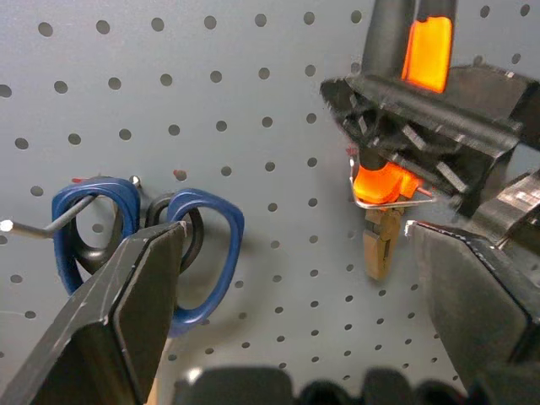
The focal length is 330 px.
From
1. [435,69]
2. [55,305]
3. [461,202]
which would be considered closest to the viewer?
[461,202]

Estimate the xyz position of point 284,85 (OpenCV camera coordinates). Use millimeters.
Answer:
(8, -63, 173)

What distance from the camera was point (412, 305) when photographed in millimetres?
243

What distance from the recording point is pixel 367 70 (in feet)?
0.460

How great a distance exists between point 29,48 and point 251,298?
177mm

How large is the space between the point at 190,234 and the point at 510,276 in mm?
151

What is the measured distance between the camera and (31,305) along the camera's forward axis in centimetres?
19.3

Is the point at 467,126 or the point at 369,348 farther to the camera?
the point at 369,348

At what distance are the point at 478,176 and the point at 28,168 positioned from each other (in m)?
0.196

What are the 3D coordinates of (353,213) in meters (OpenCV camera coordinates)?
(0.052, 0.005, 0.208)

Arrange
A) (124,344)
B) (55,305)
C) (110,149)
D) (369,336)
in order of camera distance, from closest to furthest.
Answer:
1. (124,344)
2. (110,149)
3. (55,305)
4. (369,336)

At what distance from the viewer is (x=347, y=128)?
5.61 inches

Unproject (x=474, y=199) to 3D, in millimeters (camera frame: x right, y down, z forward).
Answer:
(66, -2, 106)

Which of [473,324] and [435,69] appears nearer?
[473,324]

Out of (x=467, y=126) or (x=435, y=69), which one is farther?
(x=435, y=69)

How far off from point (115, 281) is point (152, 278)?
11 millimetres

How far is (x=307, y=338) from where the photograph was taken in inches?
9.34

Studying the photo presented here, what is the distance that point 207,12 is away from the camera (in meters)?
0.155

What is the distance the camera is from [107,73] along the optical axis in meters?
0.157

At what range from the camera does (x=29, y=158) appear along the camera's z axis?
0.164 meters

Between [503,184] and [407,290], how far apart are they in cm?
15.3

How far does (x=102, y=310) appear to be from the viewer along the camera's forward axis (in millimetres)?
62

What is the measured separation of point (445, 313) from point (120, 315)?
0.260 feet
